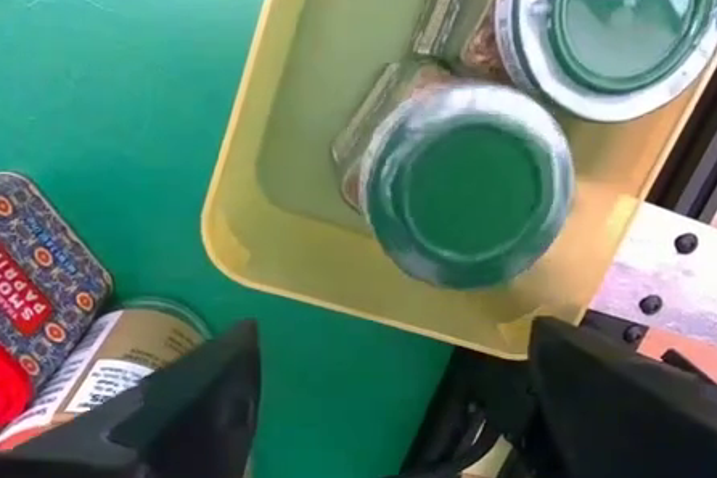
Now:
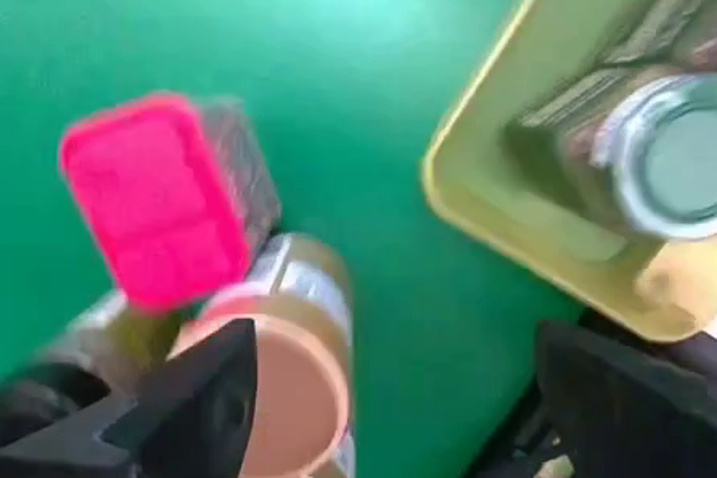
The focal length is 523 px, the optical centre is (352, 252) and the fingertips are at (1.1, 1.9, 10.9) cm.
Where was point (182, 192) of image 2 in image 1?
out of view
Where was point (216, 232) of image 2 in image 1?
out of view
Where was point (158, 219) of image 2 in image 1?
out of view
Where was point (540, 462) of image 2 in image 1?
[458, 472]
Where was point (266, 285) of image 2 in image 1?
[49, 412]
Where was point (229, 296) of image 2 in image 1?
[8, 432]
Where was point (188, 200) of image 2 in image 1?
out of view
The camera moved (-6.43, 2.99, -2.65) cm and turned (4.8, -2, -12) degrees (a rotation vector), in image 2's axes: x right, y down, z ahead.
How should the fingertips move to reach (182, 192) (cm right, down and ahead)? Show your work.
Same point in image 1: out of view, so can't triangulate
Depth by eye ≈ 17.1 cm
Right of the camera = (x - centre x) × depth / focal length = (182 - 352) × 17.1 / 523 = -5.6 cm
Down from the camera = (y - centre y) × depth / focal length = (192 - 252) × 17.1 / 523 = -2.0 cm
From the fingertips = (right, down, depth) - fingertips = (-5.6, -2.0, 17.1) - (1.1, 1.9, 10.9) = (-6.7, -3.9, 6.2) cm
Would closing now pinch that exact spot? no
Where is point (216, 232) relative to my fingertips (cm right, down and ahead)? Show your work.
Same point in image 1: out of view, so can't triangulate
Depth by eye ≈ 17.6 cm
Right of the camera = (x - centre x) × depth / focal length = (216 - 352) × 17.6 / 523 = -4.6 cm
Down from the camera = (y - centre y) × depth / focal length = (232 - 252) × 17.6 / 523 = -0.7 cm
From the fingertips = (right, down, depth) - fingertips = (-4.6, -0.7, 17.6) - (1.1, 1.9, 10.9) = (-5.7, -2.6, 6.7) cm
Would closing now pinch that exact spot? no
